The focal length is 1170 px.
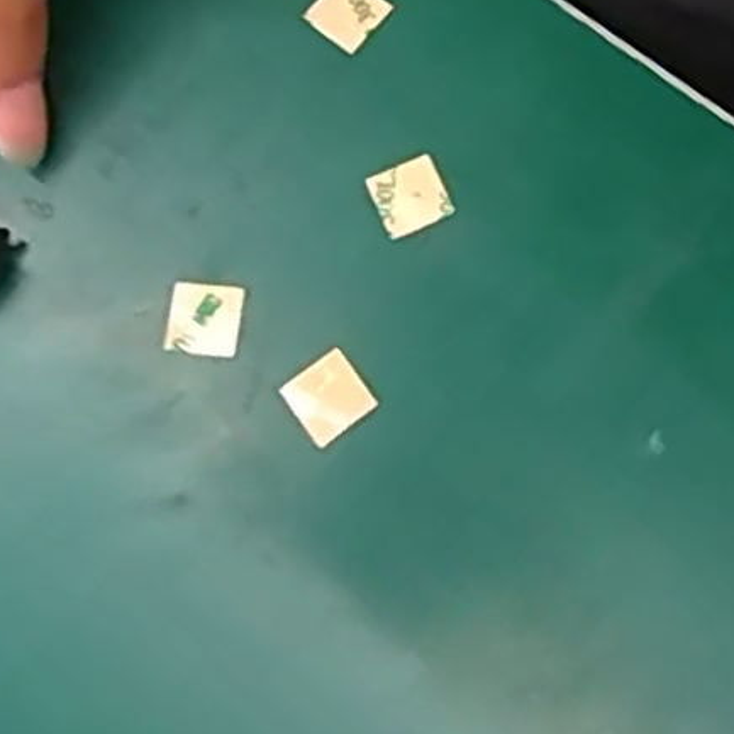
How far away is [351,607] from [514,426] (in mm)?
49

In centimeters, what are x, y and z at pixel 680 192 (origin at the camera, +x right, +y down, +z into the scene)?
(6.9, -3.8, 25.1)

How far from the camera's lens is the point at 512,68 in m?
0.26

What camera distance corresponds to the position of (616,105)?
0.25 metres

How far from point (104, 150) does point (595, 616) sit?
0.14 meters

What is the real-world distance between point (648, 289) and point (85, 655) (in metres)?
0.14

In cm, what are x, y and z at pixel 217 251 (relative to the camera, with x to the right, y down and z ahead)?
(-3.3, -2.6, 25.9)

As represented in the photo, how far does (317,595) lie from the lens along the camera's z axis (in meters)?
0.25

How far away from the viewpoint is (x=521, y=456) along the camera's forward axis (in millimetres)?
248

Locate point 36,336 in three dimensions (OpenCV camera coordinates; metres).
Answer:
(-0.072, -0.008, 0.260)

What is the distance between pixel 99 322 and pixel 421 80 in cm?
8.9

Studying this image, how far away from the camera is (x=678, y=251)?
9.82 inches

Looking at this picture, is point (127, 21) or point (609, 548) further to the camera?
point (127, 21)

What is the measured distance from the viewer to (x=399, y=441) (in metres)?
0.25

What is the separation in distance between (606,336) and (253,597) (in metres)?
0.09

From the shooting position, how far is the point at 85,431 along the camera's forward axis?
25.6 cm

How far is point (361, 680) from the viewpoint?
9.67 inches

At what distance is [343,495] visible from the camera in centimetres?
24.9
